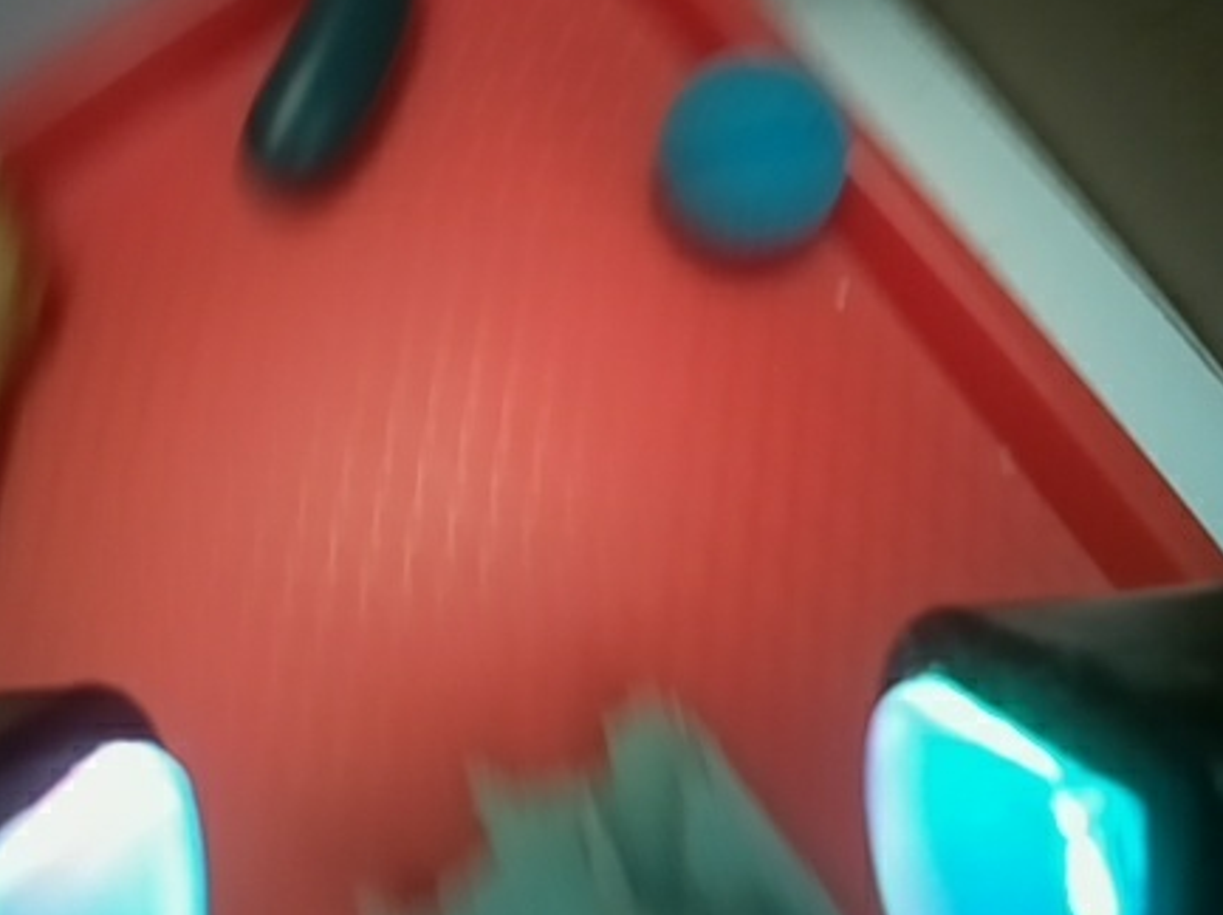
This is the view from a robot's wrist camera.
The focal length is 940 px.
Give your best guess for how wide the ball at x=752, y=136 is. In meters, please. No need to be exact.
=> Best guess: 0.04 m.
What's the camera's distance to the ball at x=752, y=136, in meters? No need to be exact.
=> 0.19 m.
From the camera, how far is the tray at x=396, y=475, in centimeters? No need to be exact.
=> That's 21 cm.
